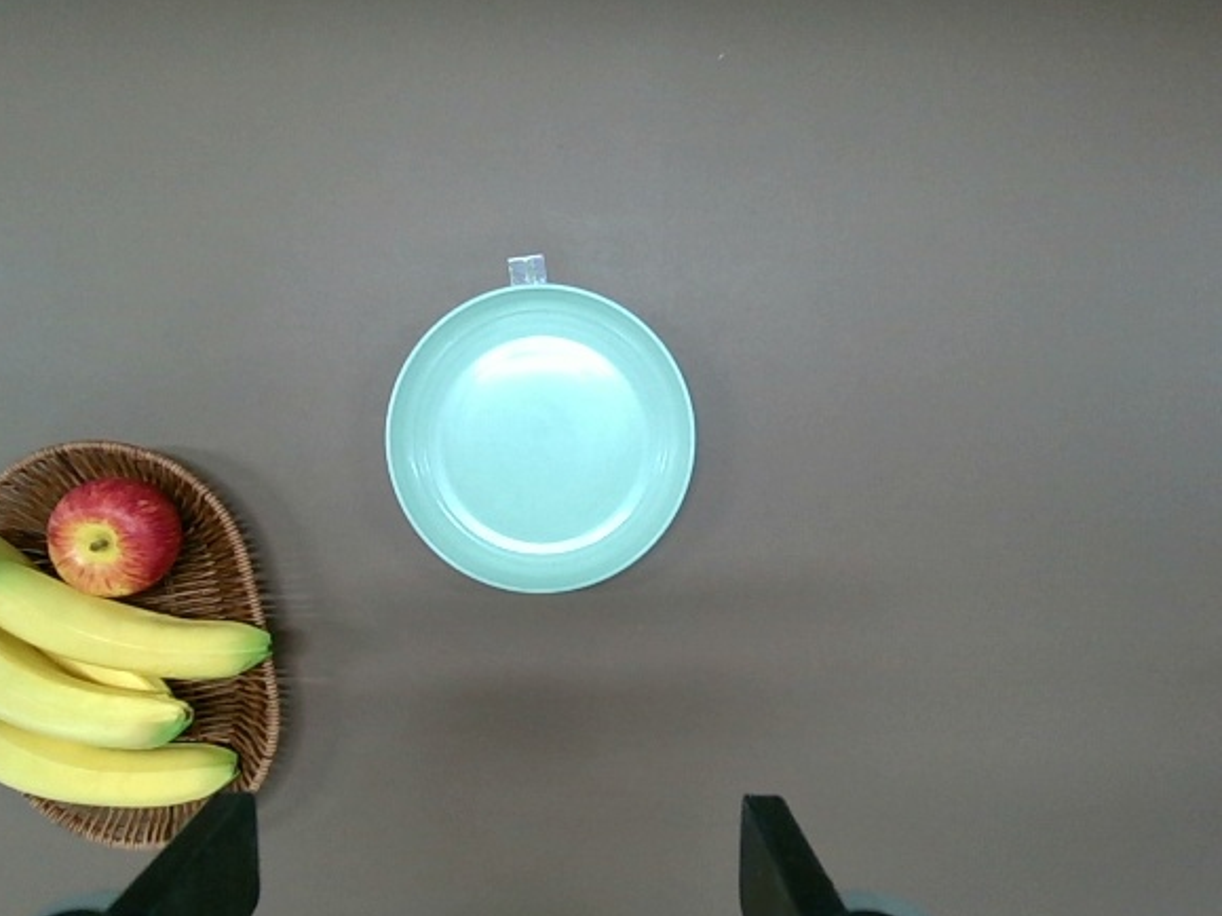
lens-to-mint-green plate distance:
541mm
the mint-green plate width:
196mm
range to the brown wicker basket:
552mm
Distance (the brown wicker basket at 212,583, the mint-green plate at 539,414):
249mm
